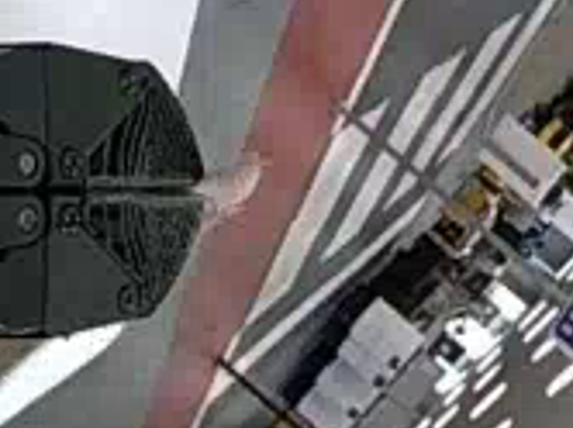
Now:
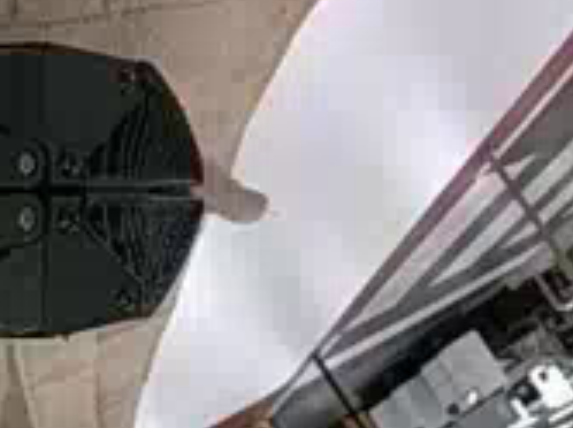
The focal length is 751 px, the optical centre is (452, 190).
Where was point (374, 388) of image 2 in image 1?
[296, 382]
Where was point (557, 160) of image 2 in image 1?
[413, 103]
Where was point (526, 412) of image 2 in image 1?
[453, 368]
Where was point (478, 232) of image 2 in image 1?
[354, 195]
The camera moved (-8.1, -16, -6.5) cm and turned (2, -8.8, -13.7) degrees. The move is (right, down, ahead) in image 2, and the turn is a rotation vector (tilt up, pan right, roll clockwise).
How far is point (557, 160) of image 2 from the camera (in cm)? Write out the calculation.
Match in image 1: (413, 103)
Lens distortion: small
Corrected for the turn = (413, 103) rotated by (-2, 8.8, 13.7) degrees = (546, 136)
Disparity in y = 136 - 160 = -24 px
Pixels from centre = 136 - 190 = -54 px
Depth = (focal length · move down - pixels from centre · move ahead) / disparity = (751 · (-16) - (-54) · (-6.5)) / (-24) = (-12016 - 351) / (-24) = -12367 / (-24) = 515.3 cm
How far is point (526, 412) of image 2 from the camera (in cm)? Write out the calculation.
Match in image 1: (453, 368)
Lens distortion: small
Corrected for the turn = (453, 368) rotated by (-2, 8.8, 13.7) degrees = (522, 406)
Disparity in y = 406 - 412 = -6 px, too small to triangulate
Depth ≈ 1410.5 cm
